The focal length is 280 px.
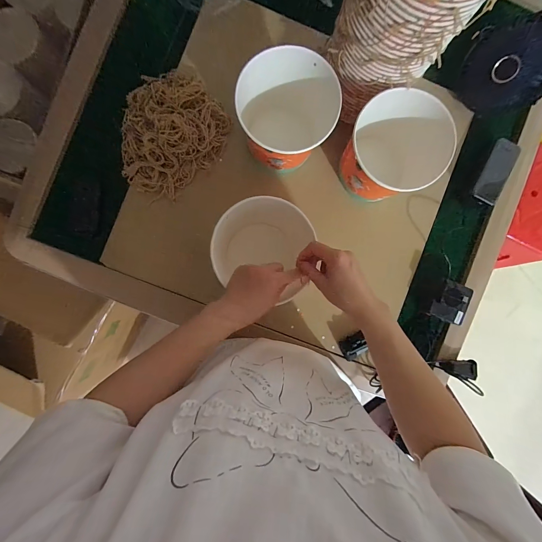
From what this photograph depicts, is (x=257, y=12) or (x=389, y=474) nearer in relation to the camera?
(x=389, y=474)

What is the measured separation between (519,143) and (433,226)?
28.3 centimetres

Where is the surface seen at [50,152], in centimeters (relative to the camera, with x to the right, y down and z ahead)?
(-41.1, -22.1, 51.4)

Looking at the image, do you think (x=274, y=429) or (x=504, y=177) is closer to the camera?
(x=274, y=429)

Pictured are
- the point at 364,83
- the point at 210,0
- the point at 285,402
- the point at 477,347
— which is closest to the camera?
the point at 285,402

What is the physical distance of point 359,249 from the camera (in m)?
0.580

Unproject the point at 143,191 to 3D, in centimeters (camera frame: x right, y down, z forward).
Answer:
(-24.1, -15.1, 52.0)

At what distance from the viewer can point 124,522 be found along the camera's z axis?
161 millimetres

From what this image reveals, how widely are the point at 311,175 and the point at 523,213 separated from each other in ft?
2.182

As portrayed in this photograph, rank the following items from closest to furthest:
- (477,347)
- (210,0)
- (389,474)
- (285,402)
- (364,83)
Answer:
(389,474)
(285,402)
(364,83)
(210,0)
(477,347)

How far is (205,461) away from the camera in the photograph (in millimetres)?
202

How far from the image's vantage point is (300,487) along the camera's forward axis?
203 millimetres

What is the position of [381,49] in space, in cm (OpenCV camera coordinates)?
(15.3, -30.7, 38.3)

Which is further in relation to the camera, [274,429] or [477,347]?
[477,347]

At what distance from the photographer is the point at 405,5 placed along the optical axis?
1.057 ft

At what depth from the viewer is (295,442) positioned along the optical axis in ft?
0.784

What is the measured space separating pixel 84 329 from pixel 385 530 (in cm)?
85.8

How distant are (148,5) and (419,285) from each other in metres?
0.772

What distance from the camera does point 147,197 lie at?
1.710ft

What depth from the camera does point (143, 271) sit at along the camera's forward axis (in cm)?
52.0

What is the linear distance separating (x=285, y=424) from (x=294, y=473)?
4.3cm

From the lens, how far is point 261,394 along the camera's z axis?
0.291 meters

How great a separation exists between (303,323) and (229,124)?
41.6cm
